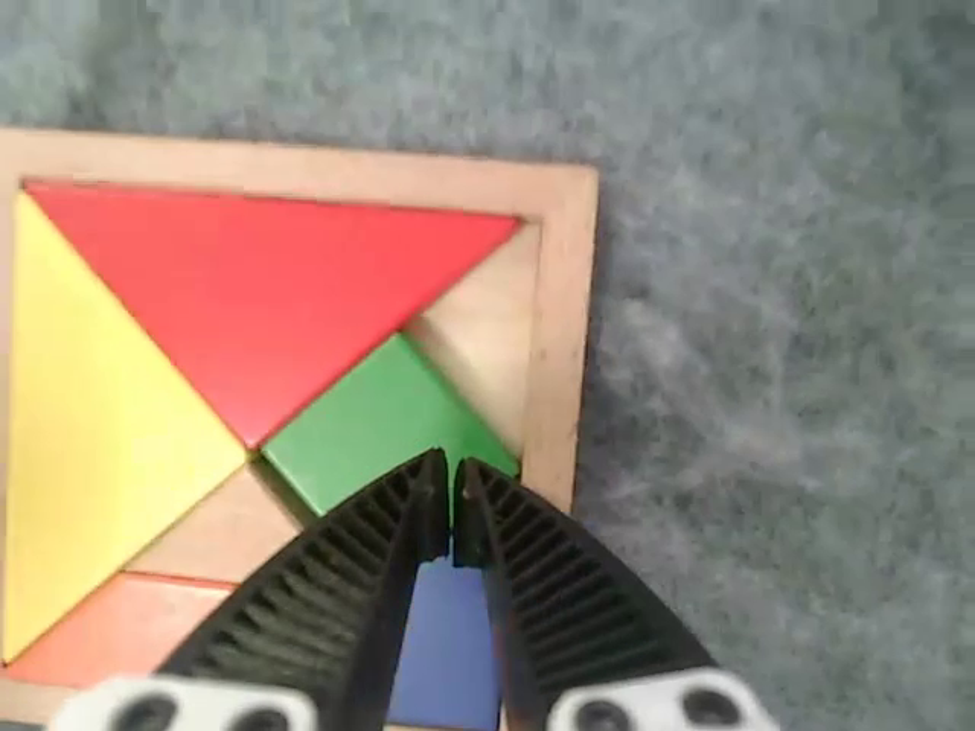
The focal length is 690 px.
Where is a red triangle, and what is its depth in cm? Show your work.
Position in the image: (259, 290)
Endpoints: (255, 446), (273, 199)
Size in pixels = sqrt((273 - 255)**2 + (446 - 199)**2) = 248 px
Actual size ~ 4.9 cm
Distance = focal length * actual size / size in pixels = 690 * 4.9 / 248 = 13.6 cm
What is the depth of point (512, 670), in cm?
8.4
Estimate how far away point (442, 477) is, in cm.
12.2
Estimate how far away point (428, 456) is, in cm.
12.2
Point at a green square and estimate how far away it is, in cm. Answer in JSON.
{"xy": [390, 424], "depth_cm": 13.7}
